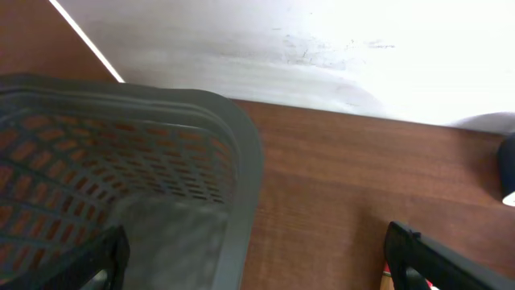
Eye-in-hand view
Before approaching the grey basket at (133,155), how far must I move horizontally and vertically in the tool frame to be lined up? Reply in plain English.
It's 15.6 centimetres left and 8.2 centimetres down in the gripper's frame.
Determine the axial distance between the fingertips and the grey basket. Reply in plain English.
That'd be 21.5 centimetres.
